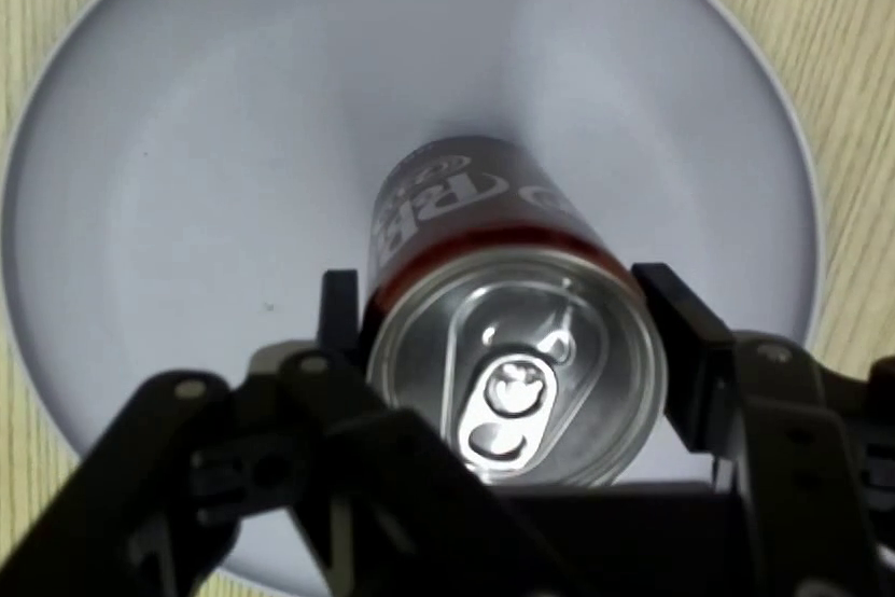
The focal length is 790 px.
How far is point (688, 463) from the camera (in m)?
0.281
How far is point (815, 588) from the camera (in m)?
0.073
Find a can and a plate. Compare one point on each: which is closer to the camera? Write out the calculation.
Can: at (509, 329), depth ≈ 14.1 cm
Plate: at (385, 11), depth ≈ 23.6 cm
Depths: 14.1 < 23.6
Answer: can
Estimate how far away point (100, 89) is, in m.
0.246
